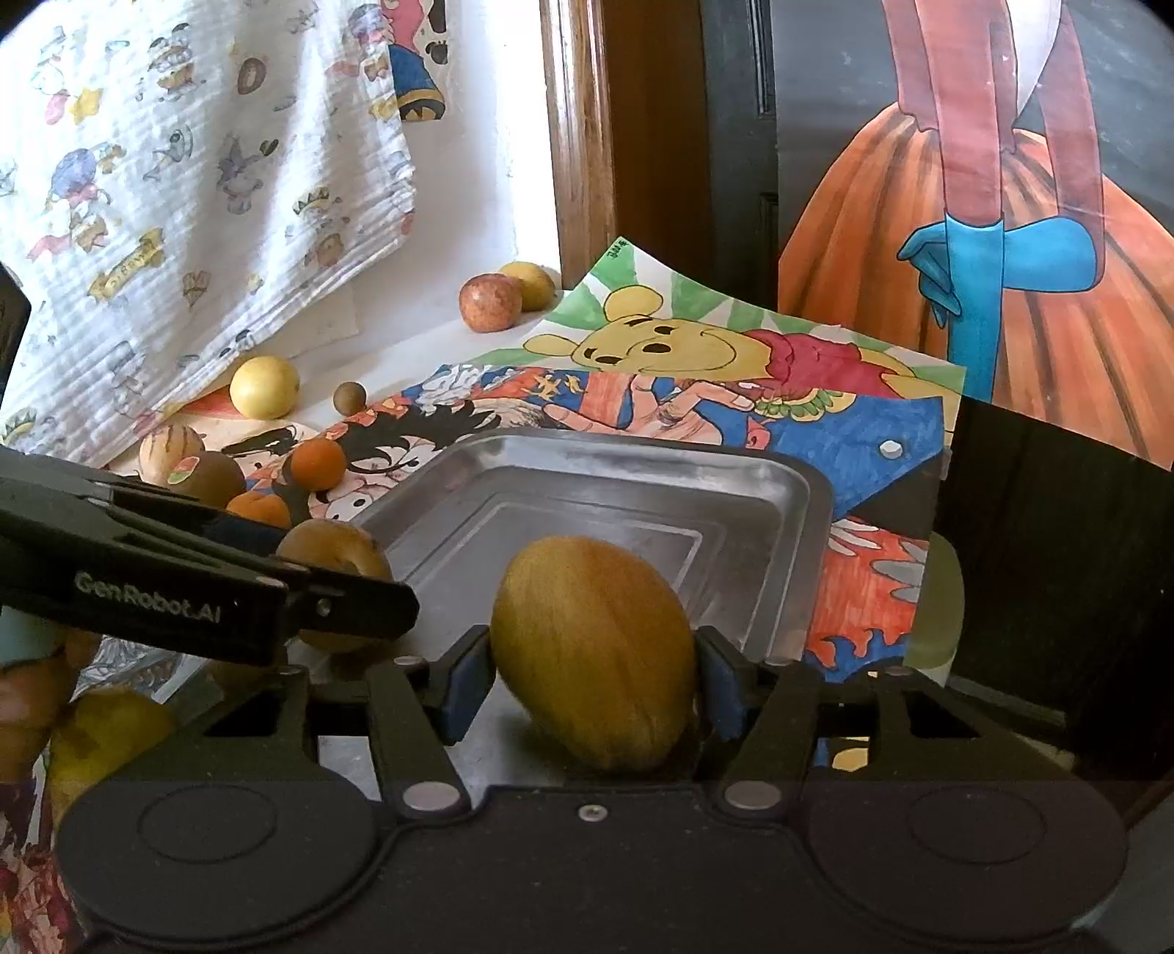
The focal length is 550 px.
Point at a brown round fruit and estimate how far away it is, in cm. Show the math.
Location: (491, 299)
Edges: (458, 303), (522, 303)
Span in the image = 522 - 458 = 64 px
True span ~ 6.3 cm
Distance from the camera = focal length * true span / span in the image = 550 * 6.3 / 64 = 54.1 cm
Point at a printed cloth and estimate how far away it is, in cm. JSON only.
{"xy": [205, 173], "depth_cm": 28.1}
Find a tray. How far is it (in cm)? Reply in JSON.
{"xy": [735, 528], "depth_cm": 22.4}
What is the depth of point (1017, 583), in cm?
61.2
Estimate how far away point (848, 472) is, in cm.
23.1
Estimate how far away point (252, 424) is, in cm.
38.8
